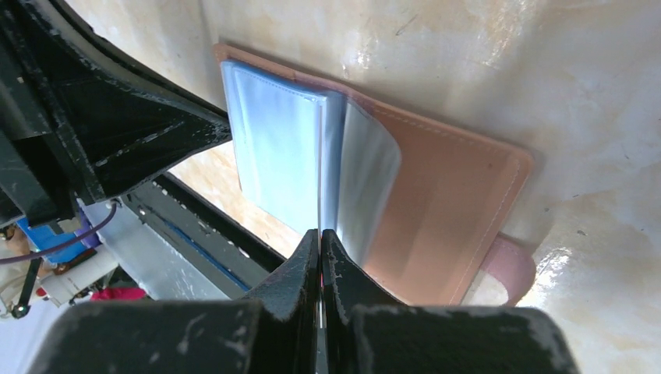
Operator: I need to know: is the spot at pixel x=408, y=336 over 15 millimetres from the camera?
Robot: yes
Operator: Which object has the greater depth, the spot at pixel x=179, y=130 or the spot at pixel x=297, y=72?
Robot: I'd go with the spot at pixel x=179, y=130.
Operator: I'm wondering how far the spot at pixel x=284, y=21 is from the spot at pixel x=160, y=288. I need it in millimeters.
Robot: Best guess: 705 millimetres.
Operator: So how far is the spot at pixel x=408, y=336 from the spot at pixel x=297, y=72, in millimeters?
Robot: Approximately 143 millimetres.
Operator: How far is the spot at pixel x=76, y=145 away from the spot at pixel x=127, y=17, in millimeters?
Robot: Around 134 millimetres.
